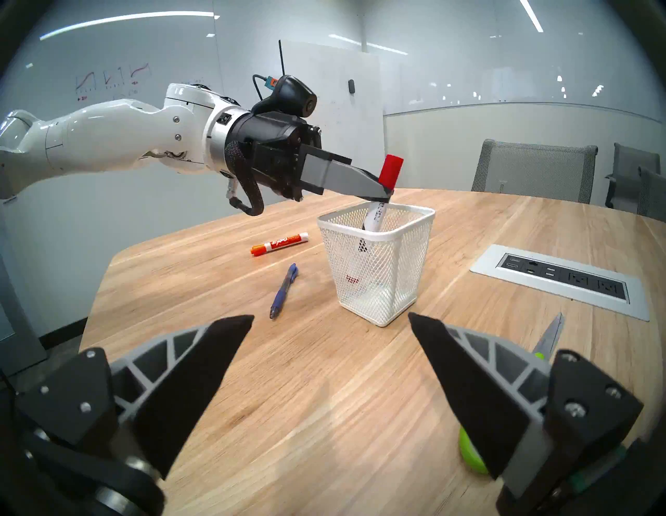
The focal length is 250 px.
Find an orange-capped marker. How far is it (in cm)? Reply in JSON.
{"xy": [280, 243], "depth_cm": 50.2}
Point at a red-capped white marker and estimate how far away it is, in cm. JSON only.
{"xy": [390, 173], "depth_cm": 23.0}
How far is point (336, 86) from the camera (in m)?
2.17
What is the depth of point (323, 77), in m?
2.06
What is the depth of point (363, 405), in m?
0.18
